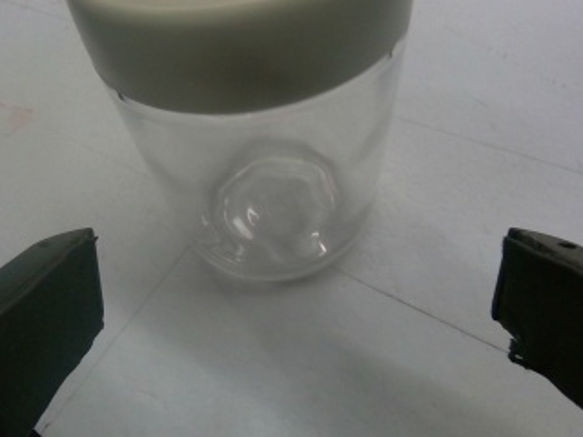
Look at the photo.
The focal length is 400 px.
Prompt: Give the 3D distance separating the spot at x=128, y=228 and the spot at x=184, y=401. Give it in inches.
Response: 3.4 in

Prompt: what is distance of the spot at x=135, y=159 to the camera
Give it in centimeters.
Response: 21.0 cm

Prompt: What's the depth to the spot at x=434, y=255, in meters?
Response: 0.168 m

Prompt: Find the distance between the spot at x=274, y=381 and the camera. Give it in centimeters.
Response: 14.5 cm

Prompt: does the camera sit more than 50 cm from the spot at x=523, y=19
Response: no

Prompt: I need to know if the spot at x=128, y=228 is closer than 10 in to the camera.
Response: yes

